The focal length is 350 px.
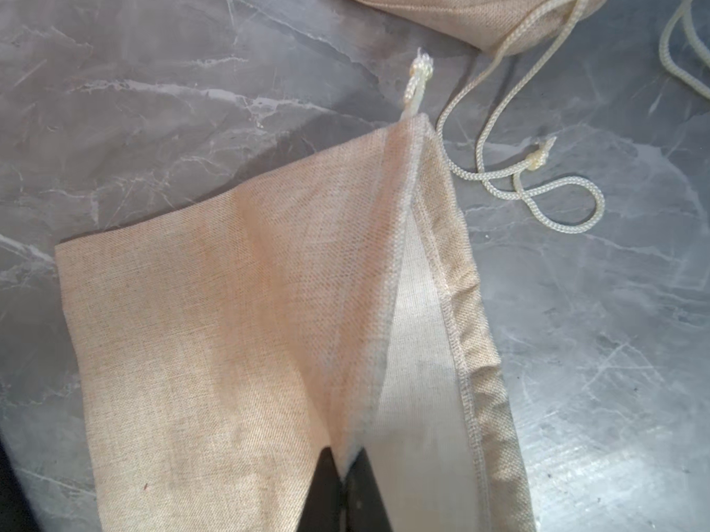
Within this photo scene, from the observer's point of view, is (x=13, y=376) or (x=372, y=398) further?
(x=13, y=376)

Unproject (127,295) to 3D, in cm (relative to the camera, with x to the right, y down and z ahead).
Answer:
(-14.0, 1.7, 21.0)

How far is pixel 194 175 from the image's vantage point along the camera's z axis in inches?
8.36

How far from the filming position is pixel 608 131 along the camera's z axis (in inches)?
7.45

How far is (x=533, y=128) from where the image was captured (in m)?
0.193

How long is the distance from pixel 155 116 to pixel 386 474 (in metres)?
0.234

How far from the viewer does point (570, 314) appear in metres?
0.186

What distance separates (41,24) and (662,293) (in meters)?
0.405

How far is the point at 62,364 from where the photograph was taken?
21.6cm

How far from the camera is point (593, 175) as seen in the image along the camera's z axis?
0.619ft

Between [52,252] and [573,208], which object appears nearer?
[573,208]

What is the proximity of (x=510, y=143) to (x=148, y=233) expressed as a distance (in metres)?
0.217

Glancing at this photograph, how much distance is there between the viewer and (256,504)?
0.191 meters

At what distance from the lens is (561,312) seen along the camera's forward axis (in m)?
0.187

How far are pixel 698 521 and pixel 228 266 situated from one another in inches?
10.56

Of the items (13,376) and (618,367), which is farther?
(13,376)

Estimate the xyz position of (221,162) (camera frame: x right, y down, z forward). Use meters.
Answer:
(-0.082, -0.059, 0.211)
